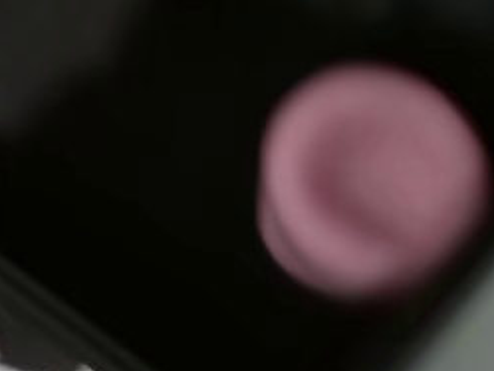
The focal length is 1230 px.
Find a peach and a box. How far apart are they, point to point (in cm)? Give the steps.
Peach: pixel (370, 183), depth ≈ 31.2 cm
Box: pixel (58, 78), depth ≈ 34.2 cm
Offset across the image ≈ 9.2 cm
Depth offset = 34.2 - 31.2 = 3.0 cm
Total distance = √(offset across the image² + depth offset²) = √(9.2² + 3.0²) = 9.7 cm
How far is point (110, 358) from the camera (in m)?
0.246
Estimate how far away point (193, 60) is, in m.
0.343
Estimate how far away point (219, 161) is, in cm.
33.9
